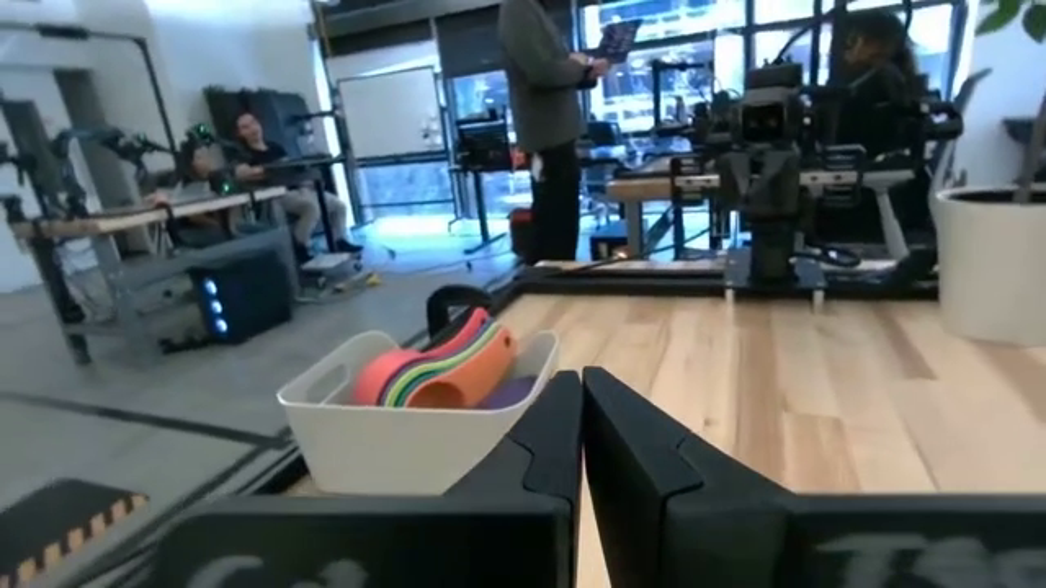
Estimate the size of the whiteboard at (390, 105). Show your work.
Actual size ≈ 75.7 cm
Endpoints: (386, 74), (397, 153)
Size in the image = √((397 - 386)² + (153 - 74)²) = 80 px
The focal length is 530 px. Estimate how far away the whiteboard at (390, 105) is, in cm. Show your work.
Depth = focal length × actual size / size in the image = 530 × 75.7 / 80 = 501.5 cm
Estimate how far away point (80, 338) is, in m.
3.360
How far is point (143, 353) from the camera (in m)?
3.121
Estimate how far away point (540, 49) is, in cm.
219.9
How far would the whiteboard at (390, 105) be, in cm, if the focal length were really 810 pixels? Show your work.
Depth = focal length × actual size / size in the image = 810 × 75.7 / 80 = 766.5 cm
